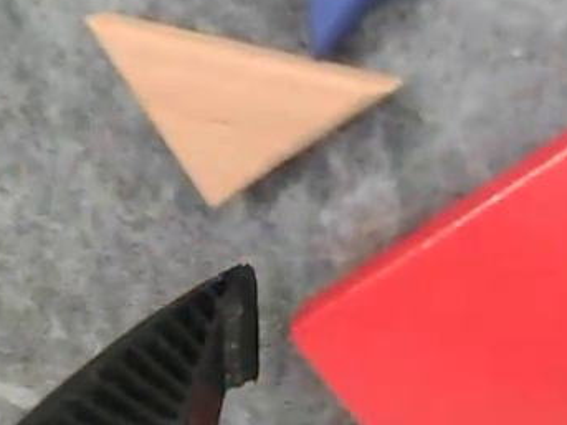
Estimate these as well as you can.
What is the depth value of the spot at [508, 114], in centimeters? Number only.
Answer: 10.5
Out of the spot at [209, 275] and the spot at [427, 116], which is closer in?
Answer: spot at [427, 116]
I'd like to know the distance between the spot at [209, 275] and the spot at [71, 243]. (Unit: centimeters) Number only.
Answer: 2.6
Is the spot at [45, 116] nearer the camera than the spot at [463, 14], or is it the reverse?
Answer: spot at [463, 14]
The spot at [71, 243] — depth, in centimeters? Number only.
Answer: 13.4
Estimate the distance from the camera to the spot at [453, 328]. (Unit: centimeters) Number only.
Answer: 11.4
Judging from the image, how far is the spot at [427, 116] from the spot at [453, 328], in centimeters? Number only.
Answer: 3.2
